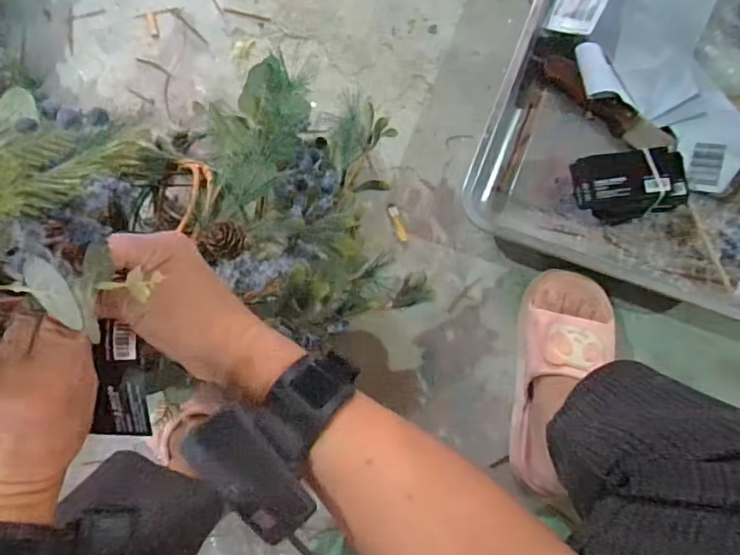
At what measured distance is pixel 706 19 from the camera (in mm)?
562

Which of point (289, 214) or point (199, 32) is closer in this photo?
point (289, 214)

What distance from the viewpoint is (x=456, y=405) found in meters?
0.66

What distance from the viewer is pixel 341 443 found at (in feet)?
0.90

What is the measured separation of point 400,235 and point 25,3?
0.64 m

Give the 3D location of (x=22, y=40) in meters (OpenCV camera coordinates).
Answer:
(-0.496, -0.338, 0.756)

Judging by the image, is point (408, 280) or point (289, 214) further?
point (408, 280)

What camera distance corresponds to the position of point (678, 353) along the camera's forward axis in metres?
0.62

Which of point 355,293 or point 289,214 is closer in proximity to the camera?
point 289,214

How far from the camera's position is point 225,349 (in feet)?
0.97

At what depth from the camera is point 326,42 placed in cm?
68.5

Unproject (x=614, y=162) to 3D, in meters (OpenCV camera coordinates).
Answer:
(0.257, -0.121, 0.556)

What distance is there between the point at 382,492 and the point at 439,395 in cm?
40.2

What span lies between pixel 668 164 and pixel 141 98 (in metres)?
0.67

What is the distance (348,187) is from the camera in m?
0.54

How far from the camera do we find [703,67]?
571 millimetres

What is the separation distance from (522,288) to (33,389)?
51.3cm

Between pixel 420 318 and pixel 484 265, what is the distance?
0.10 meters

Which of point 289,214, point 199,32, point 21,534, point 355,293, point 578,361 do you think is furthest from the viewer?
point 199,32

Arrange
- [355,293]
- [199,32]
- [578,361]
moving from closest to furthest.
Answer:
[578,361], [355,293], [199,32]

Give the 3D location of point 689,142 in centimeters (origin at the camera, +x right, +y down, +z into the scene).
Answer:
(35.8, -15.1, 59.2)

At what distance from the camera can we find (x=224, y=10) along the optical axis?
0.71 meters

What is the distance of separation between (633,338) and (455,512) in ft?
1.56
